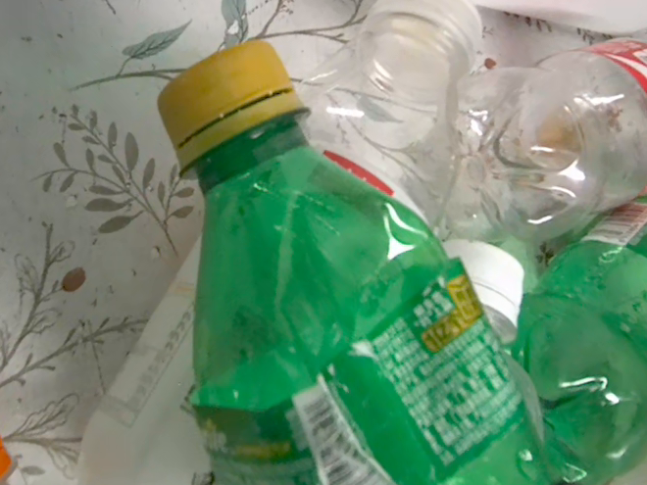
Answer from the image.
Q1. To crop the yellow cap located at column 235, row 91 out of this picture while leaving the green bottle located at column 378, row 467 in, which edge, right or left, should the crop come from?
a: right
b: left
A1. b

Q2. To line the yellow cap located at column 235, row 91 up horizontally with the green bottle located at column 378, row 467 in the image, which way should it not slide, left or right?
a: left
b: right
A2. a

